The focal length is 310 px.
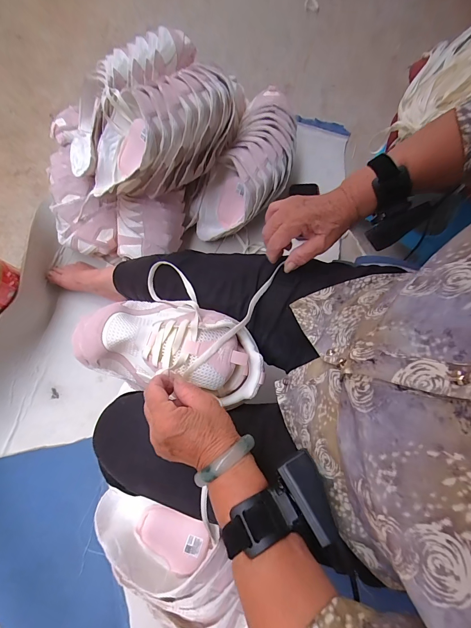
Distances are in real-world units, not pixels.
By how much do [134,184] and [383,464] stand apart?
2.123 feet

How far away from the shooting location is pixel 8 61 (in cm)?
103.4

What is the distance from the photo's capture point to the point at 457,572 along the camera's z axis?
15.4 centimetres

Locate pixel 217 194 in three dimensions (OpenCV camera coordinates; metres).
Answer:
(-0.045, -0.299, 0.774)

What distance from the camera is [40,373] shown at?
29.30 inches

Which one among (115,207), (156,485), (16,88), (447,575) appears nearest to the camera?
(447,575)

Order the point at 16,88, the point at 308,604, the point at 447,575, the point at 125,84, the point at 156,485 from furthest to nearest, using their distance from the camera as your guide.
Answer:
the point at 16,88 → the point at 125,84 → the point at 156,485 → the point at 308,604 → the point at 447,575

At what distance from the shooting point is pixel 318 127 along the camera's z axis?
3.306 feet

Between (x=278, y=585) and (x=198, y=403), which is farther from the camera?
(x=198, y=403)

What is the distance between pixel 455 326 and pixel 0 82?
4.796ft

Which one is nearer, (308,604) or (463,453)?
(463,453)

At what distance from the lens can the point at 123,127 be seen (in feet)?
2.134

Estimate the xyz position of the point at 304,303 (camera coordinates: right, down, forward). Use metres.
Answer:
(0.090, -0.014, 0.400)

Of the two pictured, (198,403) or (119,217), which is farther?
(119,217)

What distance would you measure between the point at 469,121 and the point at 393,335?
239 mm

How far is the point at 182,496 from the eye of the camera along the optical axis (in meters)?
0.374

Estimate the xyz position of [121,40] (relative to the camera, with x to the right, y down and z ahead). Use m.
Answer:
(-0.384, -0.924, 1.043)

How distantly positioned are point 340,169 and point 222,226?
1.724 feet

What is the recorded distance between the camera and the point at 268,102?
80.1 cm

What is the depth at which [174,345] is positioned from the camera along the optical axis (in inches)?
14.60

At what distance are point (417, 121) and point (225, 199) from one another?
421 mm

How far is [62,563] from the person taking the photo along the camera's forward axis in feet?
2.074

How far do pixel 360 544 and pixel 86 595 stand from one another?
0.653m
